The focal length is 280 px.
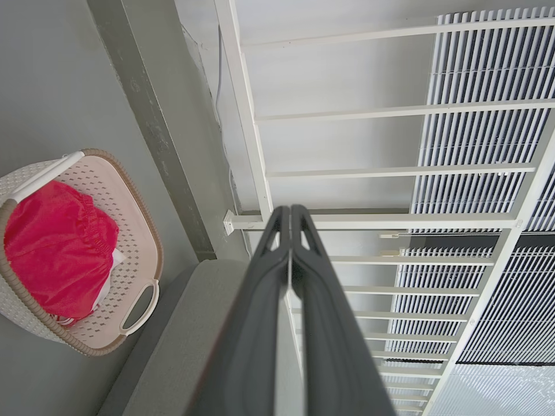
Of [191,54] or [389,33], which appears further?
[191,54]

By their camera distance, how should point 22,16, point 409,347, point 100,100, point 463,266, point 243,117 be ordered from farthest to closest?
point 409,347
point 463,266
point 243,117
point 100,100
point 22,16

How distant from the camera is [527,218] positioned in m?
0.853

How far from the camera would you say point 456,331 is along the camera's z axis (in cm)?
126.9

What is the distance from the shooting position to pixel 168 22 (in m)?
0.697

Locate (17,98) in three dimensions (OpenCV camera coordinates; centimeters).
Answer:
(-40.8, -17.2, 41.8)

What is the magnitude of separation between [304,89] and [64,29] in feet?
2.207

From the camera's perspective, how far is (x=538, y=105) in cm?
65.3

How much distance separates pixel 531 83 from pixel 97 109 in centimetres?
100.9

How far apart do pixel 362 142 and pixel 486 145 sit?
378mm

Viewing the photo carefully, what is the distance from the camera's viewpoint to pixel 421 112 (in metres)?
0.706

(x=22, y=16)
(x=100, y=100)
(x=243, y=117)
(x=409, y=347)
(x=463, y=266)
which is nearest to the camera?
(x=22, y=16)

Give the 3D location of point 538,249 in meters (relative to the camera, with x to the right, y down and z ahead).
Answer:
(0.955, 0.153, 0.988)

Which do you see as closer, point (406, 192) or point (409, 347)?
point (406, 192)

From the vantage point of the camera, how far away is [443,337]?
127.1 cm

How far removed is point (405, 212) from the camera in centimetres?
111.3

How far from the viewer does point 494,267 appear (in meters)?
0.983

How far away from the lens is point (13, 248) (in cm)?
36.6

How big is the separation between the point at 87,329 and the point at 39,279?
12.1 centimetres

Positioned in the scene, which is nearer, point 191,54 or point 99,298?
point 99,298

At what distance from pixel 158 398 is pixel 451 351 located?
1.328m

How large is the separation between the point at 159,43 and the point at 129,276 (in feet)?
1.790

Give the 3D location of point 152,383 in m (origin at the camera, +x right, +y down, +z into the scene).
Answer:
(-0.233, 0.330, 0.527)
